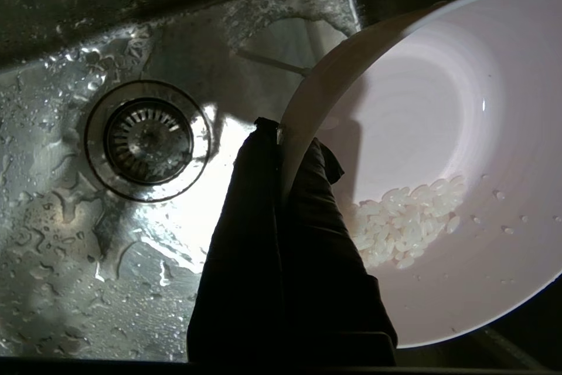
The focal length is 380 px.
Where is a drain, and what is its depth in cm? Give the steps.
Pixel: (147, 129)
Edges: (84, 141), (210, 141)
Size in pixels = 210 - 84 = 126 px
Actual size: about 11.9 cm
Depth = focal length * actual size / size in pixels = 380 * 11.9 / 126 = 35.9 cm
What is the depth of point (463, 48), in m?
0.145
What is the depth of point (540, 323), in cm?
29.0
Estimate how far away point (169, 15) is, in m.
0.346
